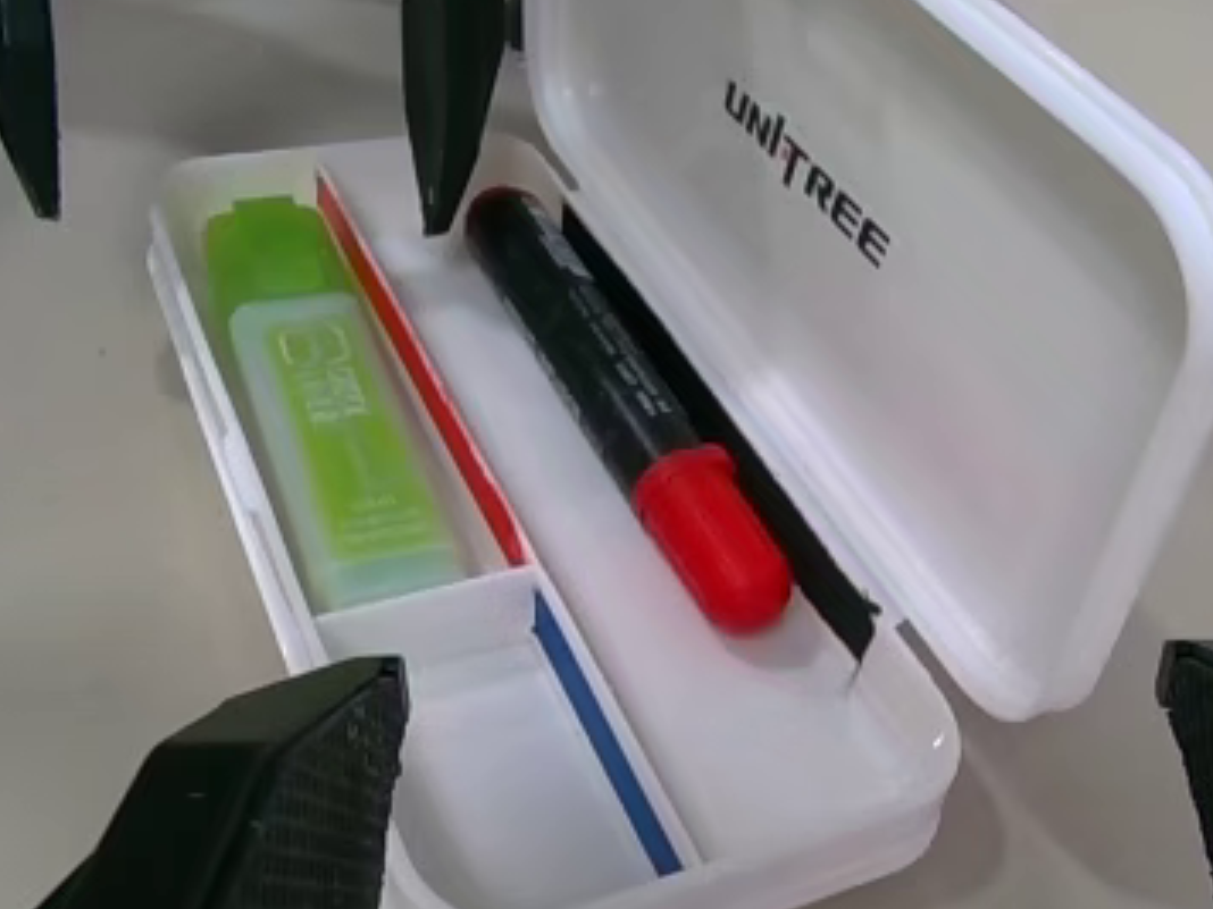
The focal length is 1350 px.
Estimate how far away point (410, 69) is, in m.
0.266
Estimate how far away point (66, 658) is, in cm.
21.1
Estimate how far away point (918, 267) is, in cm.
19.4
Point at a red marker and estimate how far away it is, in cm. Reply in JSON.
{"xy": [679, 478], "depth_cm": 22.9}
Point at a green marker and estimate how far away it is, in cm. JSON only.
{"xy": [362, 519], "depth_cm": 21.9}
